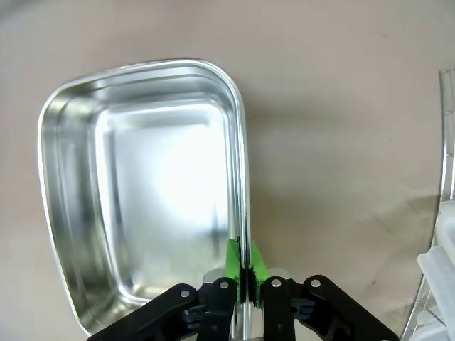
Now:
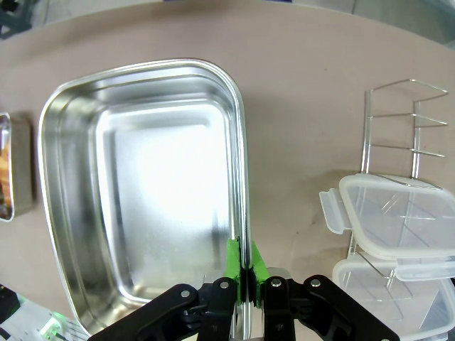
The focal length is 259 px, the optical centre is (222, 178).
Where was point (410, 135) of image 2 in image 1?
out of view
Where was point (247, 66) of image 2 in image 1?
[241, 23]
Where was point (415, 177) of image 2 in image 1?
out of view
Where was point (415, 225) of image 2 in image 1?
out of view
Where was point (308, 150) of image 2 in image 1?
[363, 173]
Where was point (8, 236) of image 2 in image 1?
out of view
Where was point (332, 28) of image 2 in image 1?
out of view
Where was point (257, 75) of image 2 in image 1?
[260, 38]
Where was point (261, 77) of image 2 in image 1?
[269, 41]
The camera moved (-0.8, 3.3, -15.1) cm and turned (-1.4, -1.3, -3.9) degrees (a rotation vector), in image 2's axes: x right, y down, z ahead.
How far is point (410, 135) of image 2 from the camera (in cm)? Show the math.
Match in image 1: out of view, so can't triangulate
Depth by eye ≈ 27.0 cm
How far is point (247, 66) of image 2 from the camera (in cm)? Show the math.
Match in image 1: (241, 23)
Lens distortion: too large to triangulate
Depth by eye ≈ 30.2 cm
